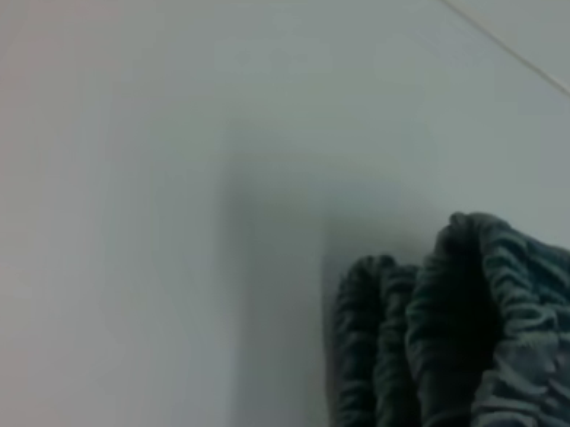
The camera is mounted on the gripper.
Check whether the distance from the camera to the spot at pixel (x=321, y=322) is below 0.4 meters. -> yep
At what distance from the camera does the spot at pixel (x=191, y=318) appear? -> ~0.205 meters
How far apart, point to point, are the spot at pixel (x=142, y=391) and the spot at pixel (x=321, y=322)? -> ~0.059 meters
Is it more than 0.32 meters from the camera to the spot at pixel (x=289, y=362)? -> nope
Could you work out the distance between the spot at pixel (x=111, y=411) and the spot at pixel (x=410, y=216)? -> ~0.125 meters
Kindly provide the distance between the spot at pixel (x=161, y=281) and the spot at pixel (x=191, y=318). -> ~0.011 meters
